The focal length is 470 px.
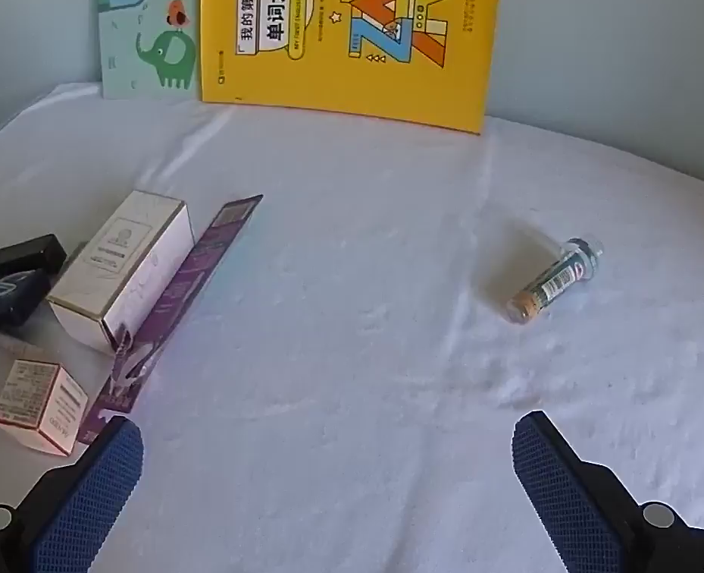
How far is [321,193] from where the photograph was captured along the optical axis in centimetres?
40.2

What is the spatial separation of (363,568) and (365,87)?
442mm

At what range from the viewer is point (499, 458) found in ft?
0.837

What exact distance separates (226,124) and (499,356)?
0.373 meters

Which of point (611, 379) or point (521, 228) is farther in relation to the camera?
point (521, 228)

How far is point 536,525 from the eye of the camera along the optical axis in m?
0.230

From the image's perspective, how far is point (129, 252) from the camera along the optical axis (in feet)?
0.961

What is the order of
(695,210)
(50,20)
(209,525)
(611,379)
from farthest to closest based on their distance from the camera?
1. (50,20)
2. (695,210)
3. (611,379)
4. (209,525)

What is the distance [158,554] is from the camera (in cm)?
21.8

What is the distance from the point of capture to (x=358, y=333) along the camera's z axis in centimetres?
31.2

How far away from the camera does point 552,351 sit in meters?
0.302

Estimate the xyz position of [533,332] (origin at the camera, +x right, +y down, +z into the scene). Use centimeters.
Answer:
(12.9, 3.2, 31.3)

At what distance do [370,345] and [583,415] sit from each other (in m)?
0.152

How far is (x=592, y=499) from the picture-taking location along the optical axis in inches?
2.86

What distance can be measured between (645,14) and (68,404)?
1.996ft

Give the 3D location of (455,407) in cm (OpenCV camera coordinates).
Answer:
(6.5, 7.5, 27.8)

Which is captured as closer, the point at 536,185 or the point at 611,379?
the point at 611,379

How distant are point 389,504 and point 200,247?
8.92 inches

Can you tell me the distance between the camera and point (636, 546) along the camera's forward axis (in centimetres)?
6.0

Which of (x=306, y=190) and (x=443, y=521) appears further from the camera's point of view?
(x=306, y=190)

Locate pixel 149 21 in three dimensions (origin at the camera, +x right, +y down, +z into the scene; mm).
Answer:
(-252, -339, 482)

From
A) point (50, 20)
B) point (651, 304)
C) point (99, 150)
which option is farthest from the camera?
point (50, 20)

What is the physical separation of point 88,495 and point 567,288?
34.4 cm
